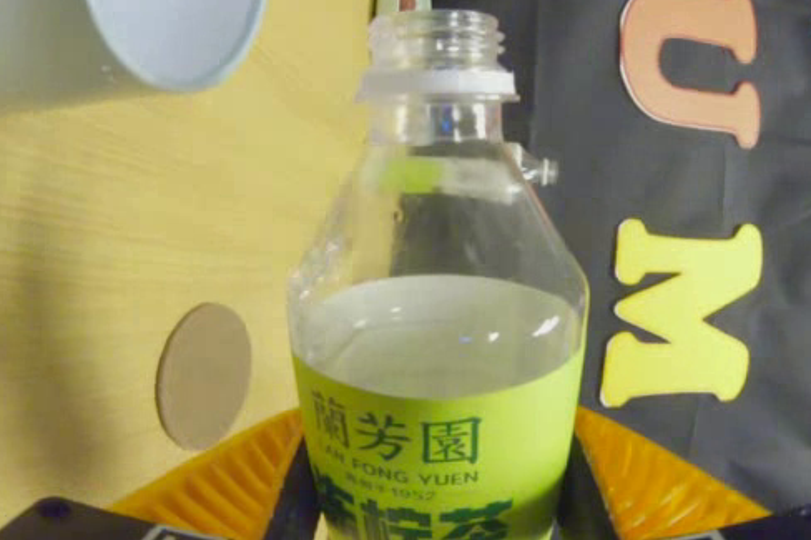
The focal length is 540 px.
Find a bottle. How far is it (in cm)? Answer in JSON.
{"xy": [436, 298], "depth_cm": 9.0}
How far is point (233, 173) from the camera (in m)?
0.37
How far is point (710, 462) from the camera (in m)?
0.75
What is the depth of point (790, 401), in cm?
75.7
